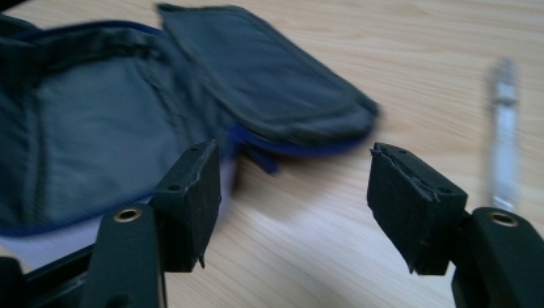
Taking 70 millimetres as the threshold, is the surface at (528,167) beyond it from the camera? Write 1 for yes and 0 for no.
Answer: 1
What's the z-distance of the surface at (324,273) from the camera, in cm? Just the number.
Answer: 13.8
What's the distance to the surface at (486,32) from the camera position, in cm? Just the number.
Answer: 25.0
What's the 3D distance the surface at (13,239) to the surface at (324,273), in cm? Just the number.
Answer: 15.1
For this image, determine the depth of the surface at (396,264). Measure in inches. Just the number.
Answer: 5.4
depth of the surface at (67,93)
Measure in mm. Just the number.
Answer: 226
